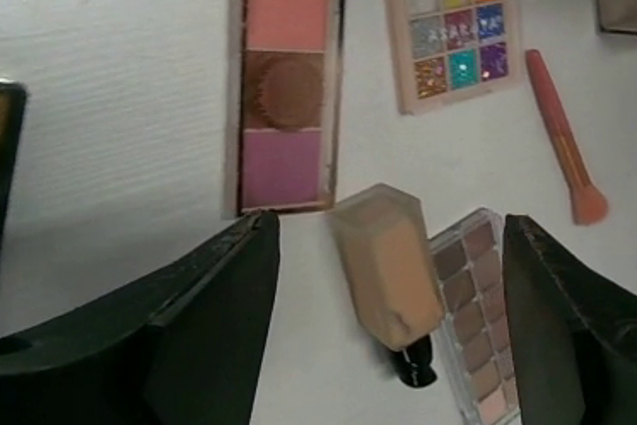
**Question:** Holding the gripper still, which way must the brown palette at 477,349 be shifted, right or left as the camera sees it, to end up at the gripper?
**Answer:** left

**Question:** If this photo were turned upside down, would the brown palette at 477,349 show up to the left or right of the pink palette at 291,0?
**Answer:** left

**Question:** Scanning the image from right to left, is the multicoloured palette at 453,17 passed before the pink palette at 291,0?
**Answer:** yes

